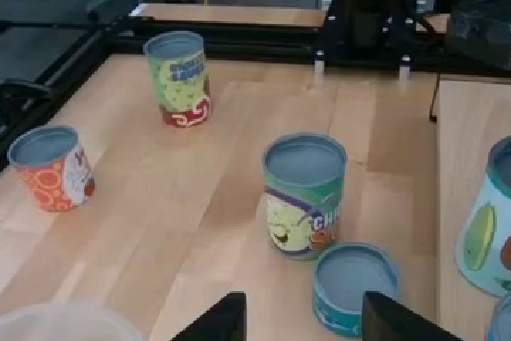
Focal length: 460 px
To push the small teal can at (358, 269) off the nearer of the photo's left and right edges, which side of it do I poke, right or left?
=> left
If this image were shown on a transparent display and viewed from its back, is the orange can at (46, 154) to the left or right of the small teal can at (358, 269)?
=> right
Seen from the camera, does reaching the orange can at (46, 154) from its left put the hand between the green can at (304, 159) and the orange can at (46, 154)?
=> no
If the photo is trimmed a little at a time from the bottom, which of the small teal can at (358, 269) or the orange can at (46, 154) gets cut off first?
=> the small teal can
